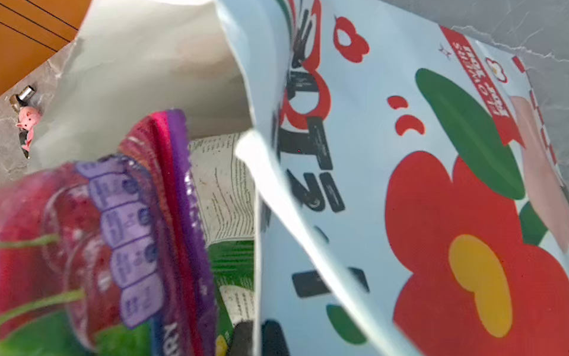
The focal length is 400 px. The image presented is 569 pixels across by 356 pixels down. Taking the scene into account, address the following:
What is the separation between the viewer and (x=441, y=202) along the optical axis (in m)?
0.164

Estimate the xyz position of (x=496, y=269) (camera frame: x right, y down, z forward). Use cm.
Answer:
(8.3, 3.2, 17.2)

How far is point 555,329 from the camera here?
185 millimetres

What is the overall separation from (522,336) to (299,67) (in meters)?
0.129

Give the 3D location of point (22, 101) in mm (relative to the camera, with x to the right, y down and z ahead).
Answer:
(-467, -128, 667)

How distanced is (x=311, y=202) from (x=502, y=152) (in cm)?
12.6

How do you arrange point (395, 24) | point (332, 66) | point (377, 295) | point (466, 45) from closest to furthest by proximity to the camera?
point (377, 295) < point (332, 66) < point (395, 24) < point (466, 45)

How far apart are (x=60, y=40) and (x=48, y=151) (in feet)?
1.976

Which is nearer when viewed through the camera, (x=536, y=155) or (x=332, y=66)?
(x=332, y=66)

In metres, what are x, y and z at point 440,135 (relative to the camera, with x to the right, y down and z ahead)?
(0.067, -0.018, 0.178)

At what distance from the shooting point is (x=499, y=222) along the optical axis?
0.597 feet

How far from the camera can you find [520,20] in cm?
32.4

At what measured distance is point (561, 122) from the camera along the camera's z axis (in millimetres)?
301

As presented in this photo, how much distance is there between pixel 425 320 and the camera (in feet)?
0.459

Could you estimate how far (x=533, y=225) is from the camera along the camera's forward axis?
19.8 centimetres

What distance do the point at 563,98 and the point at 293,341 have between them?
299 mm

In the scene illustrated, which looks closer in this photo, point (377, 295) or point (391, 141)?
point (377, 295)

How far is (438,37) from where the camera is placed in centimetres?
21.5

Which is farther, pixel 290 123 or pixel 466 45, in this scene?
pixel 466 45

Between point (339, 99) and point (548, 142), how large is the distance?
0.667 feet

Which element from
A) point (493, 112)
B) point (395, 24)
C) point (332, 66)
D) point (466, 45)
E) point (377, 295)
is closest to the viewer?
point (377, 295)

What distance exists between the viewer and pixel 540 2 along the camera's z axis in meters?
0.318

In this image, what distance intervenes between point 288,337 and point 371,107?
91mm
